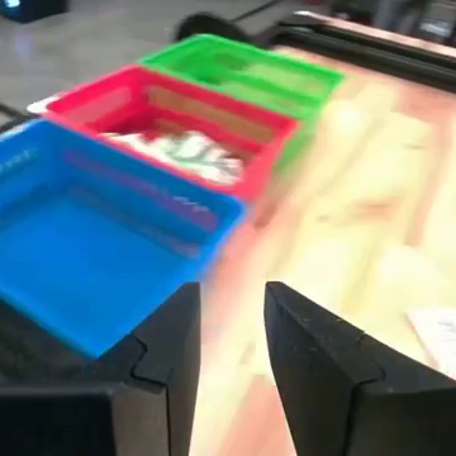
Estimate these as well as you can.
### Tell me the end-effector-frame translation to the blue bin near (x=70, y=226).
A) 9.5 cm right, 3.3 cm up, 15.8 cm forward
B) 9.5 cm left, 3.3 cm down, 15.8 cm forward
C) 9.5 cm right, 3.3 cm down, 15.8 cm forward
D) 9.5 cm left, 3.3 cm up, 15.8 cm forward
B

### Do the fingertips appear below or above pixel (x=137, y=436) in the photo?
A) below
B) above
B

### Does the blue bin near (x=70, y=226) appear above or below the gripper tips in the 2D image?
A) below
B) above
B

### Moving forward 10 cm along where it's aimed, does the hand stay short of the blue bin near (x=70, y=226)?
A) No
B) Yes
B

